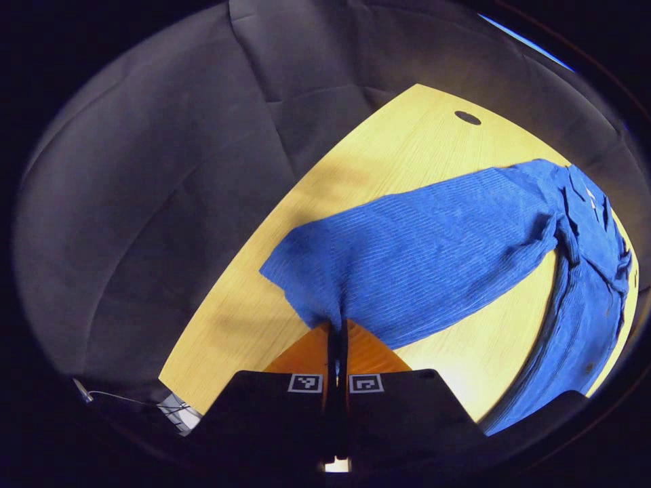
(1) How far is the spot at pixel <344, 182> from where the picture was taken (metres)? A rough figure will do.
Solution: 0.23 meters or so.
(2) Compare the depth of the spot at pixel <360, 282> and the spot at pixel <268, 153>; which is closer to the camera?
Solution: The nearer one is the spot at pixel <360, 282>.
(3) Going by depth from the camera, is the spot at pixel <184, 321> the nearer one relative to the spot at pixel <230, 168>? Write 1 for yes and 0 for no.
Solution: 0
